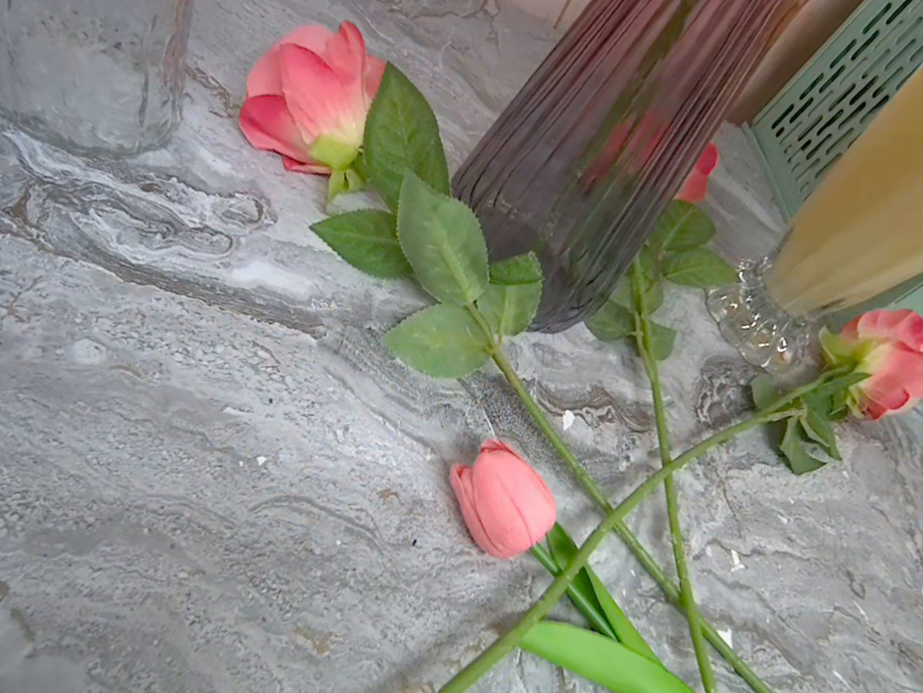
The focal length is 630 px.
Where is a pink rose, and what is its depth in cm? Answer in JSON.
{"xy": [315, 77], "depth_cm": 28.7}
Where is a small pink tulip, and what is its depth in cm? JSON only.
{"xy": [503, 494], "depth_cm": 24.4}
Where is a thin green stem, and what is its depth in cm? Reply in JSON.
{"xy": [671, 494], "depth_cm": 32.5}
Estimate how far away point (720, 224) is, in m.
0.507
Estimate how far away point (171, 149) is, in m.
0.283
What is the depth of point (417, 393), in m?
0.286
